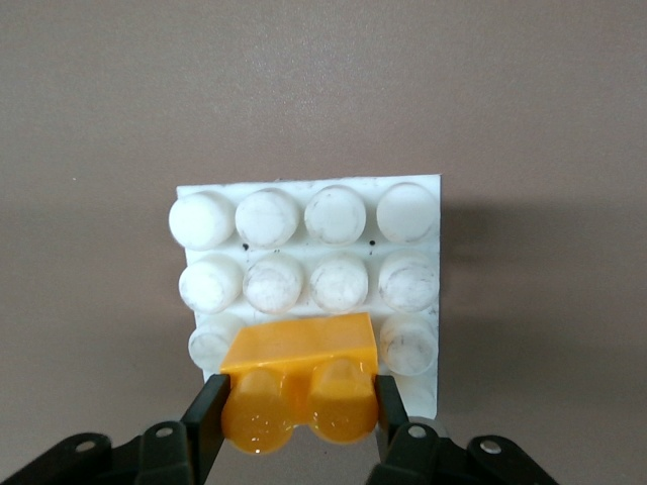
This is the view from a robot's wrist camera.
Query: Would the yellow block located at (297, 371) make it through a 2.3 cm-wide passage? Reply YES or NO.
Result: NO.
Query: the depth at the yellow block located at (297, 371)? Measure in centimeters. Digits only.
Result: 15.5
